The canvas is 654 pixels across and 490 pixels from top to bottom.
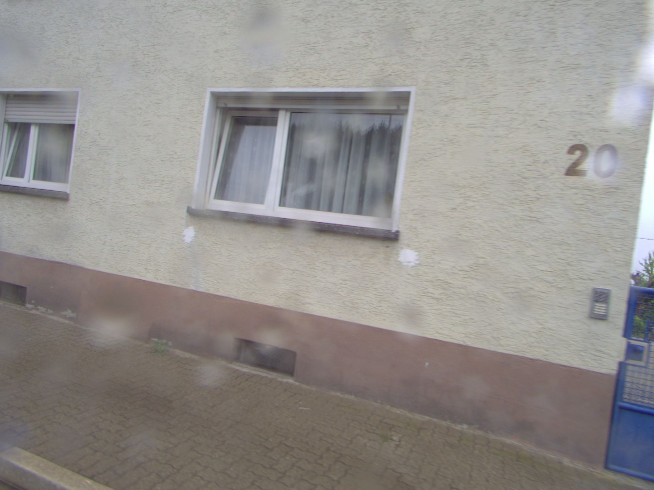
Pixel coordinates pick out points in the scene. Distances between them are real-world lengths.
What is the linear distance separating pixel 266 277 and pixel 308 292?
52 centimetres

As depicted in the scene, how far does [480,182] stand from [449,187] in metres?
0.28

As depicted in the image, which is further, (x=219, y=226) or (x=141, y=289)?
(x=141, y=289)

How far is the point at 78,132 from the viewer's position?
5.58 m

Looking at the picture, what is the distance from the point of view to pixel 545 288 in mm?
3439

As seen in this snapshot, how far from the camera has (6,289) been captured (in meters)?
6.12

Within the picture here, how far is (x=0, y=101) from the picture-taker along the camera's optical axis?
635cm

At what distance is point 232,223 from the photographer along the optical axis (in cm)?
462

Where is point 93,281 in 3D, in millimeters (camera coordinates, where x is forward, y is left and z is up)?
(5299, 3016, -464)

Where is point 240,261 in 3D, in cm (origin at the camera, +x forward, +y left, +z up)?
(457, 97, -18)

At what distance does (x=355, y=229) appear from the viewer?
161 inches

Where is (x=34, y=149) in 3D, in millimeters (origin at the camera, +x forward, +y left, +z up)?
(6225, 4380, 1383)

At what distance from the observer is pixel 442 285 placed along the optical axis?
3.75 meters

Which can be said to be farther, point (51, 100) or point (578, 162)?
point (51, 100)

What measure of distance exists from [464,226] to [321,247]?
1.44 m

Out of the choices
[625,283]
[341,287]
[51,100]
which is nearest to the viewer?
[625,283]

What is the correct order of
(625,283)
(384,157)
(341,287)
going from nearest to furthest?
(625,283), (341,287), (384,157)

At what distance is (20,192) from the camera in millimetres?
5845

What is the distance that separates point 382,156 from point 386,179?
0.92ft

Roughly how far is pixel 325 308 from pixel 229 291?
118cm

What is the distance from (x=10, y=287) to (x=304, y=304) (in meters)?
4.82

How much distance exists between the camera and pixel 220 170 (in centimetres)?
506
